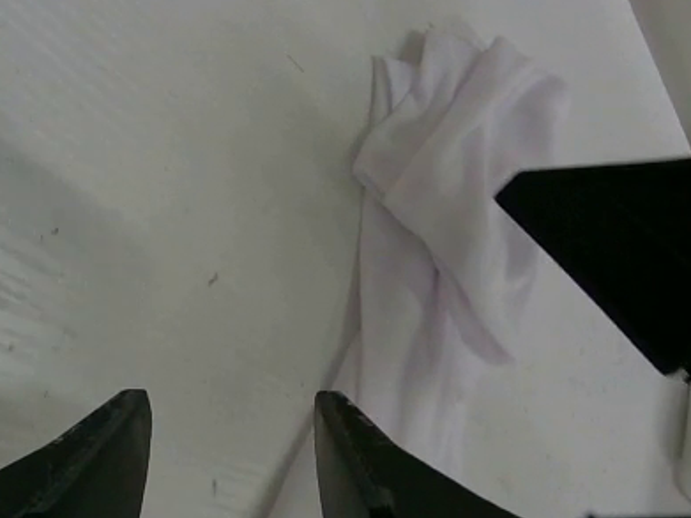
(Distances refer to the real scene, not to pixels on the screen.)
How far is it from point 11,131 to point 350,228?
13.6 centimetres

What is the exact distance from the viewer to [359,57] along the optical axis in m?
0.28

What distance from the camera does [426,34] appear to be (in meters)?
0.31

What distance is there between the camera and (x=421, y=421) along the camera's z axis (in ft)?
0.95

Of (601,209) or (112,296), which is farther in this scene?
(601,209)

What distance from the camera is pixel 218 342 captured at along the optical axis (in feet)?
0.70

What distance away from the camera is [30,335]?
0.536 ft

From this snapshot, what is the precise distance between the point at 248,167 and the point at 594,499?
363 millimetres

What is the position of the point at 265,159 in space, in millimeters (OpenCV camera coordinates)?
(-27, -33, 235)

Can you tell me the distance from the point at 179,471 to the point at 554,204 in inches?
5.51

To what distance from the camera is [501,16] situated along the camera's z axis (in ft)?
1.25

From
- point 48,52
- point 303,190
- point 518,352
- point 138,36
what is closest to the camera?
point 48,52

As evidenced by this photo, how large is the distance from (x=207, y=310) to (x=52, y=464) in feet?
0.39

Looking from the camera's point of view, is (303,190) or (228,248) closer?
(228,248)

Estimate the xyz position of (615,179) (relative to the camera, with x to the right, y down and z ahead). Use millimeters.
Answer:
(78, -22, 215)

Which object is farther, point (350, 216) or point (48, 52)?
point (350, 216)

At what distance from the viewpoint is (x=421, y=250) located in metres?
0.30

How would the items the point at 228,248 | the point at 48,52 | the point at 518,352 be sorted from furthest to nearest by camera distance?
the point at 518,352 → the point at 228,248 → the point at 48,52

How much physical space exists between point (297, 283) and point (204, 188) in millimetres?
52

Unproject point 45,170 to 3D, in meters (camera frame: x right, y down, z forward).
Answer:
(-0.077, -0.023, 0.170)

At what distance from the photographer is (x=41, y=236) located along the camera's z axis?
0.551ft

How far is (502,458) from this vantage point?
36.3 centimetres

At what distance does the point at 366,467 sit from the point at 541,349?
12.93 inches
